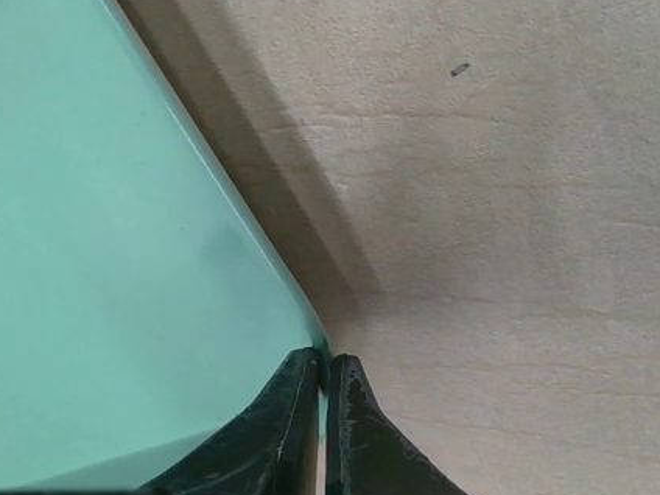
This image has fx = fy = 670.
What is the distance between the green tray near [81, 271] and the mottled beige table near [657, 193], measured point to point?
A. 19.3cm
B. 13.4cm
B. 13.4cm
What is the depth value of the spot at pixel [463, 486]?
A. 8.6cm
B. 18.6cm
B. 18.6cm
Of the green tray near [81, 271] and the mottled beige table near [657, 193], which lies nearer to the camera?
A. the mottled beige table
B. the green tray
A. the mottled beige table
In this picture, how far from the camera is the spot at pixel [565, 312]?
A. 24.7cm
B. 15.1cm
C. 9.2cm
D. 40.4cm
B. 15.1cm
Depth estimate for the spot at pixel [614, 340], please.
A. 15.2cm
B. 27.2cm
A. 15.2cm
